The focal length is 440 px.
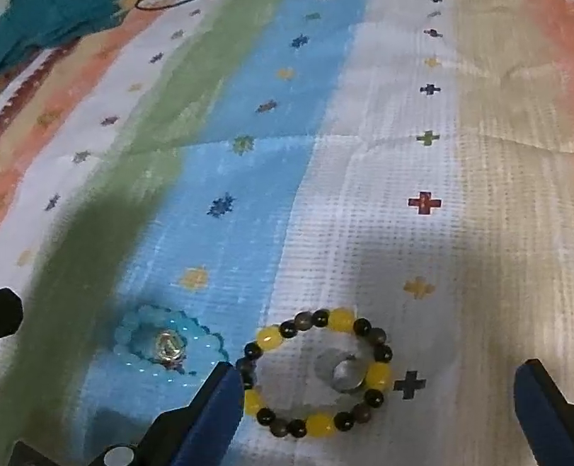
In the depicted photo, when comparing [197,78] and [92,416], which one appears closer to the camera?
[92,416]

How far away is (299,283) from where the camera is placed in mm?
253

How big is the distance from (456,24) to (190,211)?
32.7 centimetres

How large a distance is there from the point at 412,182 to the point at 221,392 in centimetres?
20.8

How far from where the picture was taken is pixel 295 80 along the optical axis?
0.388 m

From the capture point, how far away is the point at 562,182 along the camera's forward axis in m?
0.240

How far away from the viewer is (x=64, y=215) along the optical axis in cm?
35.7

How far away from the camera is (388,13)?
1.439 ft

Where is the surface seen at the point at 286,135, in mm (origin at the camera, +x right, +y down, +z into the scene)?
(-2, -77, 339)

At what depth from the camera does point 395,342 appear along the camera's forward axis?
0.214 metres

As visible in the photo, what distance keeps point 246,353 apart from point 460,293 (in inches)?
4.78

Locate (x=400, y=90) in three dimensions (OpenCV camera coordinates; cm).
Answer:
(9.0, -11.9, 33.8)

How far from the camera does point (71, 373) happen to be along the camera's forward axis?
255 millimetres

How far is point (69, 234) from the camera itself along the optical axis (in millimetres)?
338

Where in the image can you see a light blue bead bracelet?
[165,344]

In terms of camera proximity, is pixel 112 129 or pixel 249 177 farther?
pixel 112 129

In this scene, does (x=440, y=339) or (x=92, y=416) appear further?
(x=92, y=416)

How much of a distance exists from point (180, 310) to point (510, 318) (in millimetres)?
193
